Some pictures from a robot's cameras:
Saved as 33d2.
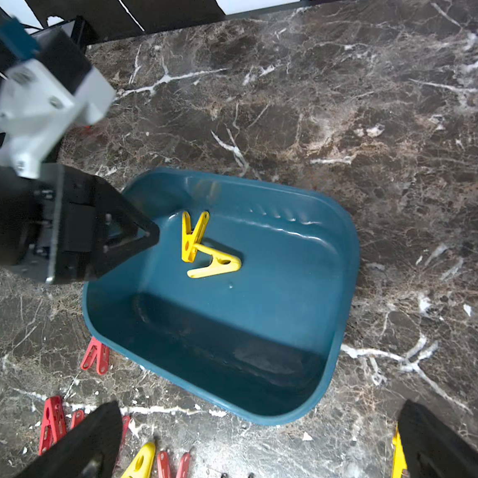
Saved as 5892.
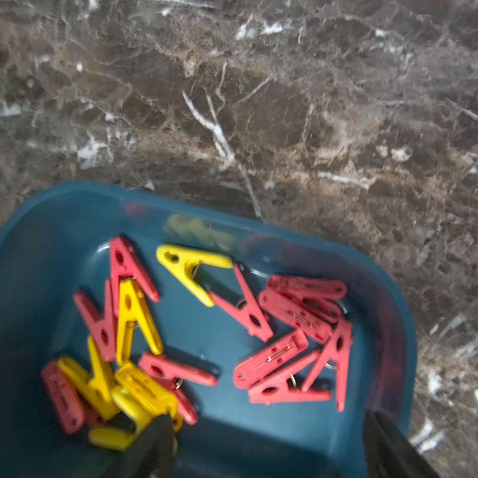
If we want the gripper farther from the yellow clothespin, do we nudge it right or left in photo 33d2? Right
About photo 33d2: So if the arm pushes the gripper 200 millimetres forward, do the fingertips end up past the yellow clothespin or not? Yep
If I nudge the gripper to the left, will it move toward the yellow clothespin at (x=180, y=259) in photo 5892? Yep
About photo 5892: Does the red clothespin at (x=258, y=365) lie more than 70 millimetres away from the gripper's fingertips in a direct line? Yep
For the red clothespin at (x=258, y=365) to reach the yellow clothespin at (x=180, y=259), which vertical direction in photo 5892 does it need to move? Up
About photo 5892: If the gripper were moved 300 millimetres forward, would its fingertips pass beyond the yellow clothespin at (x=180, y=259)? Yep
